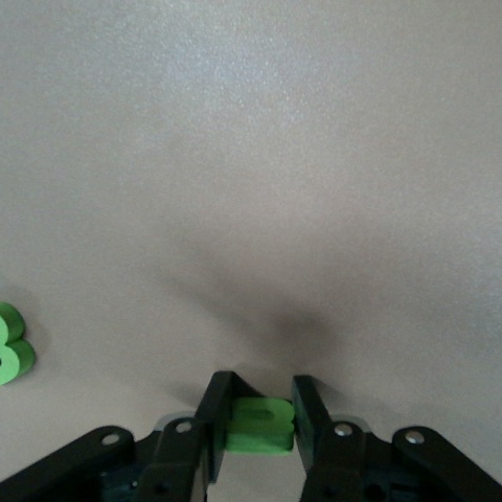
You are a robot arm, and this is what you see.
the green letter width: 23mm.
depth of the green letter: 139mm.
